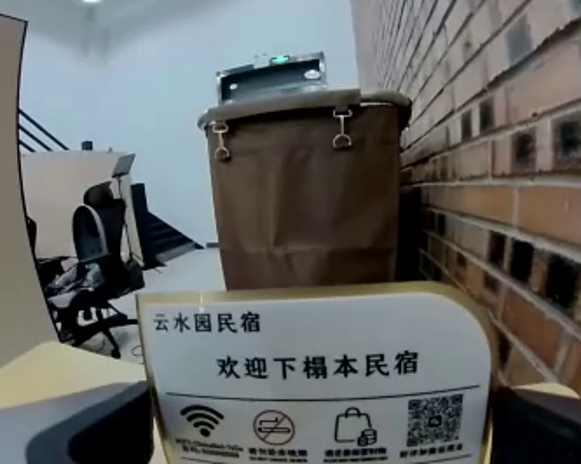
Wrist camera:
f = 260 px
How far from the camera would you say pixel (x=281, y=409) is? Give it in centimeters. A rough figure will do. 7 cm
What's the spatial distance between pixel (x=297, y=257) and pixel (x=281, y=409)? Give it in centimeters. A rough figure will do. 42 cm
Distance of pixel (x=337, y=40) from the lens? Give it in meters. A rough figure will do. 3.58 m
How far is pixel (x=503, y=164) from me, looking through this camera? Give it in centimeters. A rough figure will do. 26 cm
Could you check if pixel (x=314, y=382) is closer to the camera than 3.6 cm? no
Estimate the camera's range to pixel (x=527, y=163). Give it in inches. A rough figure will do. 8 in
